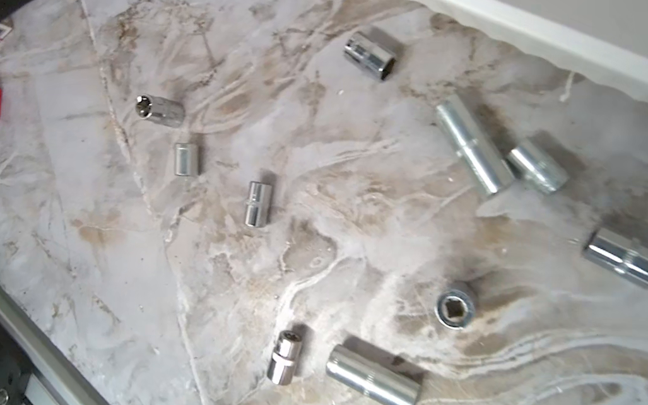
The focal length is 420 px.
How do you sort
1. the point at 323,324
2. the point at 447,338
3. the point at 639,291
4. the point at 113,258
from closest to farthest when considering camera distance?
the point at 639,291 < the point at 447,338 < the point at 323,324 < the point at 113,258

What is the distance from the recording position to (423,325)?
22.2 cm

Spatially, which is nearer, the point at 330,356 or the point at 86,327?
the point at 330,356

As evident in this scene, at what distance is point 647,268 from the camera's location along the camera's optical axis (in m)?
0.173

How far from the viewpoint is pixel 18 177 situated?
1.198 ft

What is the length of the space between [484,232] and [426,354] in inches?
2.57

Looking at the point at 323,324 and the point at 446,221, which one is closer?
the point at 446,221

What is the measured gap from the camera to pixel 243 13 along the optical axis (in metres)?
0.270

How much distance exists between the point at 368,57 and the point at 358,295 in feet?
0.388

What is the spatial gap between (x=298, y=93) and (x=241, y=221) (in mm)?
82

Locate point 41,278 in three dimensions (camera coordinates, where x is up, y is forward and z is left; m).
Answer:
(-0.061, 0.350, 0.243)

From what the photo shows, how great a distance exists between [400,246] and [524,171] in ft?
0.223

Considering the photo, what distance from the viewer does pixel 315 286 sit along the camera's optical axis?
0.811ft

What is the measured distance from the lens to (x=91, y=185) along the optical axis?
0.325 m

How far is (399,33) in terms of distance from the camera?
22.9cm

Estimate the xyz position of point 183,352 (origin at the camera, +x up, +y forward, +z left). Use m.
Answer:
(-0.097, 0.286, 0.098)

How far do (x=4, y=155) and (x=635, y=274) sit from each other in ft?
1.533

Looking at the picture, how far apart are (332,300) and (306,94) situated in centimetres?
11.3

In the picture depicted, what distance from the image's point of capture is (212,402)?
0.902 ft

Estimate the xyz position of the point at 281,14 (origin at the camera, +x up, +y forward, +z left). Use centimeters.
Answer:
(10.6, 25.8, 2.7)

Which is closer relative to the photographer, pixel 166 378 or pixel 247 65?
pixel 247 65

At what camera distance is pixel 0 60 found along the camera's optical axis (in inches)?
14.88

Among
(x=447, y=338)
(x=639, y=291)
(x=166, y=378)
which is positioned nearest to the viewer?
(x=639, y=291)
